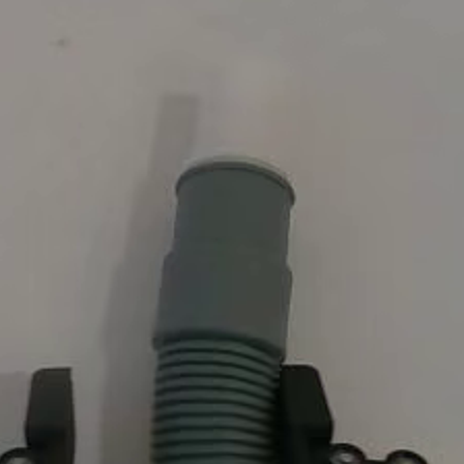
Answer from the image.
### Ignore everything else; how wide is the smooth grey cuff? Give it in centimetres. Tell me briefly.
2.4 centimeters wide.

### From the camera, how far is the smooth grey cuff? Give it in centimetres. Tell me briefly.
Around 16.6 centimeters.

